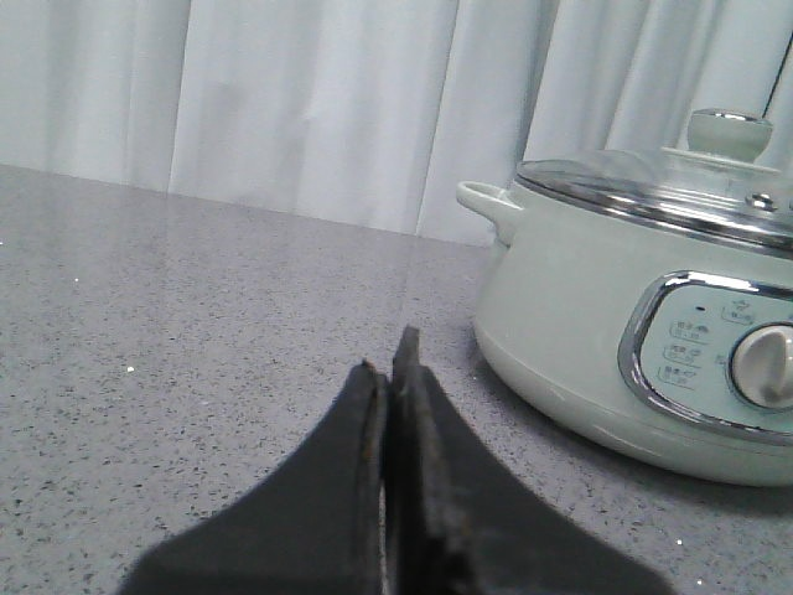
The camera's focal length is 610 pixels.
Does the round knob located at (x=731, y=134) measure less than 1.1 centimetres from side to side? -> nope
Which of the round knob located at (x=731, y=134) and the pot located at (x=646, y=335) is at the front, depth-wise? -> the pot
